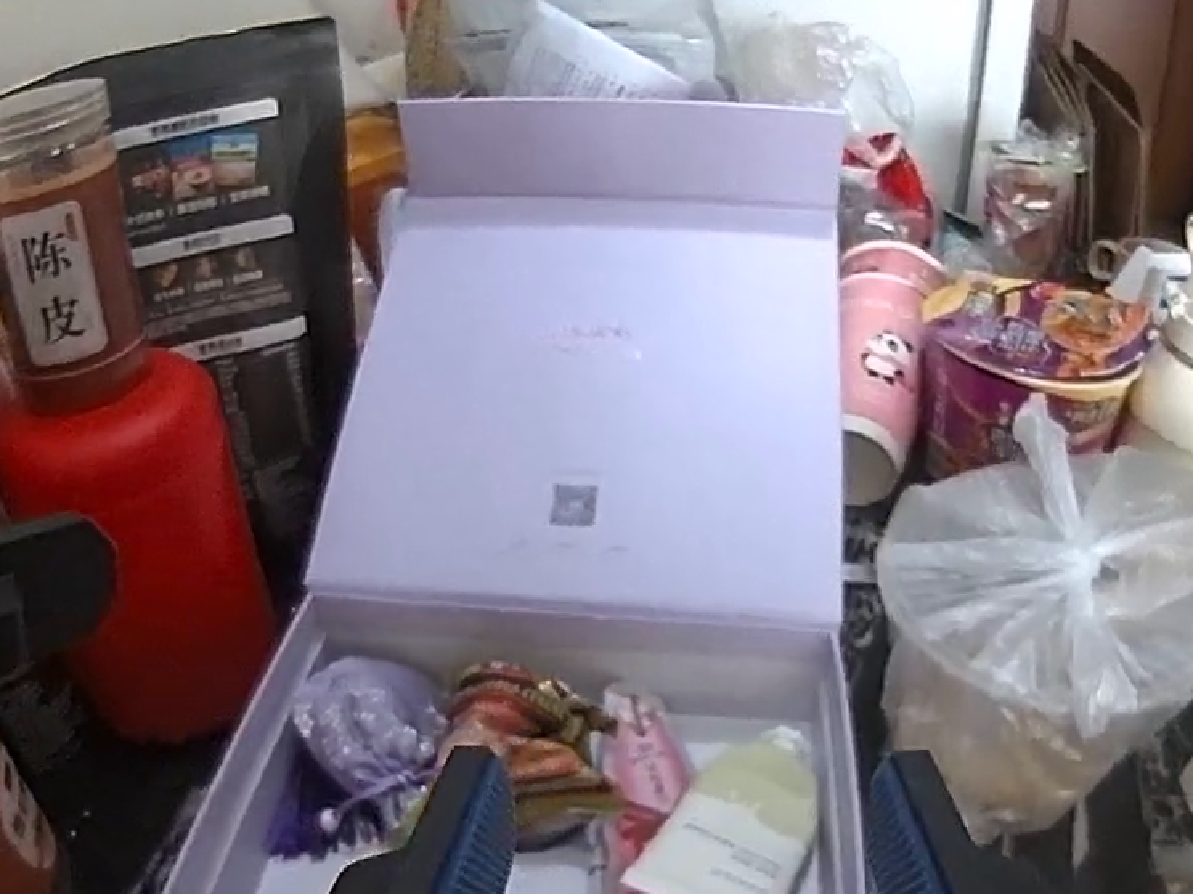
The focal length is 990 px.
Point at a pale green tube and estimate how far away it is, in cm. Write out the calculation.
Location: (736, 835)
Edge pixels: (682, 795), (810, 858)
Apparent size = sqrt((810 - 682)**2 + (858 - 795)**2) = 143 px
Physical size ~ 5.2 cm
Distance = focal length * physical size / apparent size = 990 * 5.2 / 143 = 36.0 cm
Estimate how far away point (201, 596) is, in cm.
36.9
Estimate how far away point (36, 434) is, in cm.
31.5
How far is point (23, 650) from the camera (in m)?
0.106
